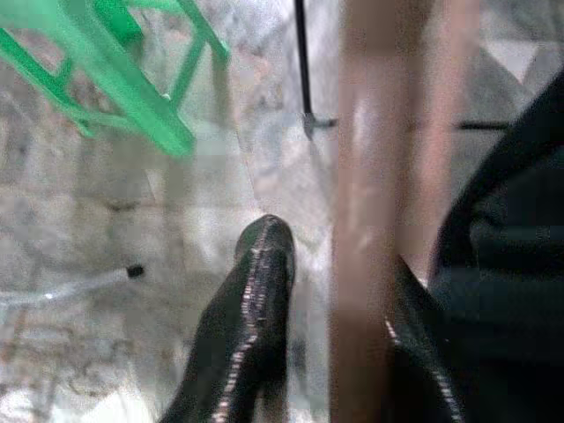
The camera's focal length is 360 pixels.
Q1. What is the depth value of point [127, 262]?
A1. Roughly 31.2 in.

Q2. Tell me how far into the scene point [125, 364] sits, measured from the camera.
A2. Roughly 28.6 in.

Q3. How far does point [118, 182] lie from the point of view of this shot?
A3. Roughly 33.4 in.

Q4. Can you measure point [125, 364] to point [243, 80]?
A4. Roughly 26.9 in.

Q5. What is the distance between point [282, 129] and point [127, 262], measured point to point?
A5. Roughly 18.0 in.

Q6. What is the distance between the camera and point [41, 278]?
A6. Roughly 32.0 in.

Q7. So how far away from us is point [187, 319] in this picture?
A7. Roughly 28.8 in.

